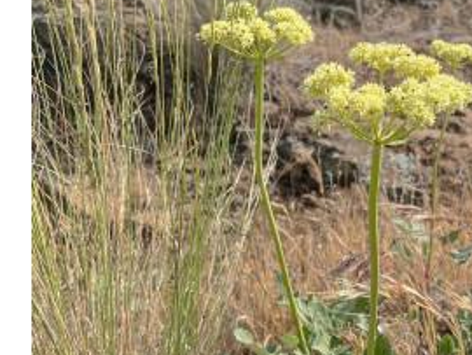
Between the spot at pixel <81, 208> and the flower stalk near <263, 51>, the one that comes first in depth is the flower stalk near <263, 51>.
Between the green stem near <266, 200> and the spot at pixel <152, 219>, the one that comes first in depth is the green stem near <266, 200>.
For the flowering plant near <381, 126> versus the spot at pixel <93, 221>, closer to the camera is the flowering plant near <381, 126>.
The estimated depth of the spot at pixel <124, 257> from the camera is 1.40 m.
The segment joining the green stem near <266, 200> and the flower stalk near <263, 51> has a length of 0.14 m.
